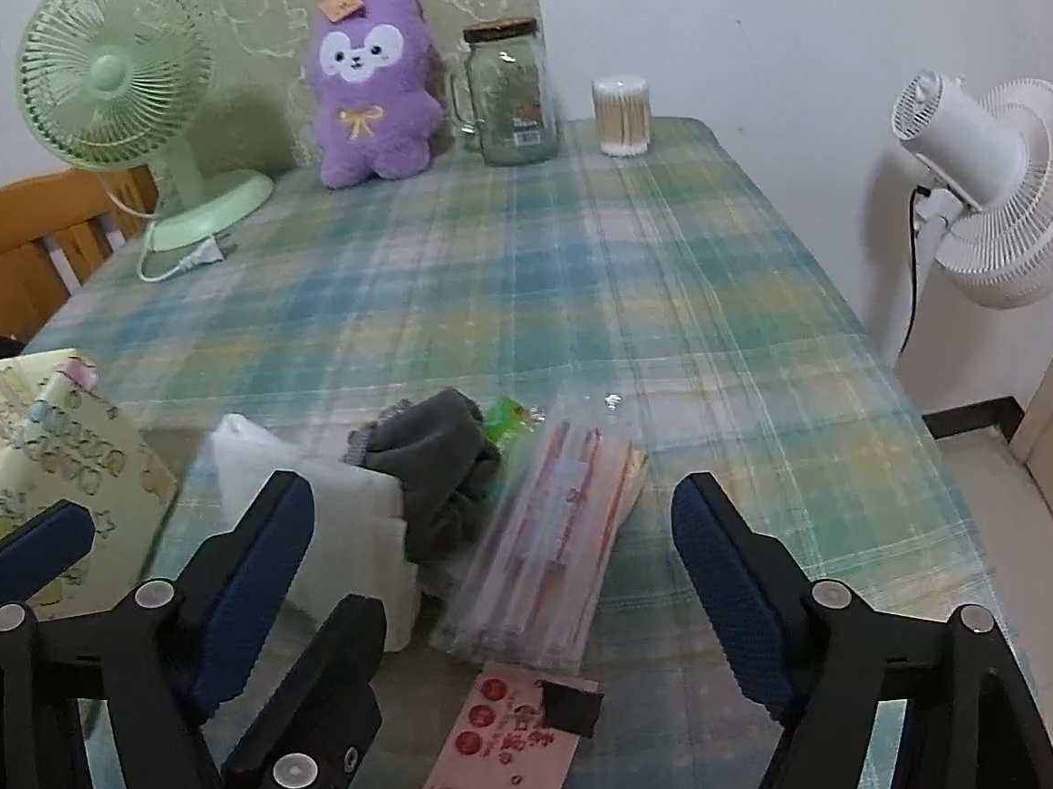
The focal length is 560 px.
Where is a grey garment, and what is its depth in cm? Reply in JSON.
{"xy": [432, 444], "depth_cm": 18.4}
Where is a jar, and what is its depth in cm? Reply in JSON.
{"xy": [507, 120], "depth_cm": 50.3}
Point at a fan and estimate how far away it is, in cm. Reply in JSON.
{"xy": [115, 59], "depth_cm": 37.4}
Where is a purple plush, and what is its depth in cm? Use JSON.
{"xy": [377, 120], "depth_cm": 51.8}
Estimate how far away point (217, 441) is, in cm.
19.2
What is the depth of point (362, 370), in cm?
31.6
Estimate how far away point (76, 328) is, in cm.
43.6
